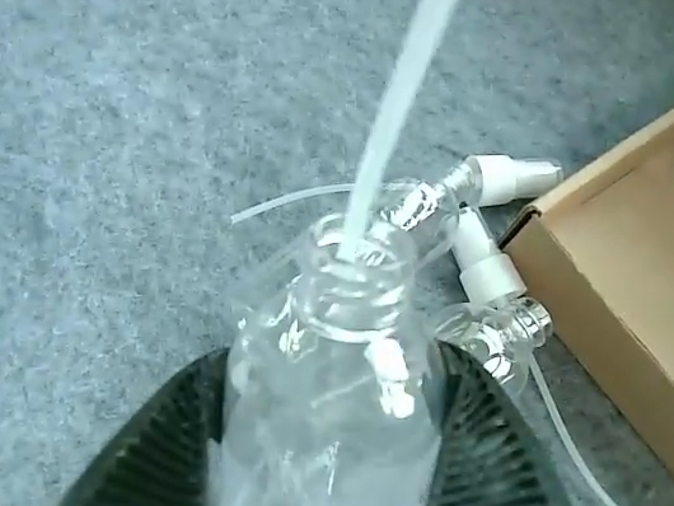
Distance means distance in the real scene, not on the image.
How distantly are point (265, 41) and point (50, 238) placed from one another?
0.451 feet

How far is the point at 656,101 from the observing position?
30.5 cm

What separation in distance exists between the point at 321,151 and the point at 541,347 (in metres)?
0.127

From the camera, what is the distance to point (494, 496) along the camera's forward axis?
0.275 feet

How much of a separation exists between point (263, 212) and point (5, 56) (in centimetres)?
13.6

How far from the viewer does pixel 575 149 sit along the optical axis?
0.282 meters

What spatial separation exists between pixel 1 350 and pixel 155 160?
93 millimetres

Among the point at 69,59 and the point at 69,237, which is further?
the point at 69,59

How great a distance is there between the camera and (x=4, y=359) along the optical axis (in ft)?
0.664

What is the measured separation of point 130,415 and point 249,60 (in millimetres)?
170

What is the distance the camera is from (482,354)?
19.9 centimetres

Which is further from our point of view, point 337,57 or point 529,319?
point 337,57

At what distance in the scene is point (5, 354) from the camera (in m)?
0.203

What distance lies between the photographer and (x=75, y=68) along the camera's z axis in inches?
10.23

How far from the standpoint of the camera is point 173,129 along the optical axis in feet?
0.832

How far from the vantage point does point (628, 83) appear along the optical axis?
308 millimetres

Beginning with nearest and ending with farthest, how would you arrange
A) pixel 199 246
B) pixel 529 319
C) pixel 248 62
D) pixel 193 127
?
pixel 529 319
pixel 199 246
pixel 193 127
pixel 248 62

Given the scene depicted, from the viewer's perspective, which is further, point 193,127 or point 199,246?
point 193,127

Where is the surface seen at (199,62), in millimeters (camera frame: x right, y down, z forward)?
(-65, -89, 271)

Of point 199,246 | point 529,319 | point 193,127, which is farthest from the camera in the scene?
point 193,127

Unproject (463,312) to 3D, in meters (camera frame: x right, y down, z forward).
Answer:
(0.050, 0.023, 0.224)

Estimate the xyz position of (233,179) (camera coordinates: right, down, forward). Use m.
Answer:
(-0.044, -0.031, 0.247)

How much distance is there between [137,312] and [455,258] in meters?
0.127
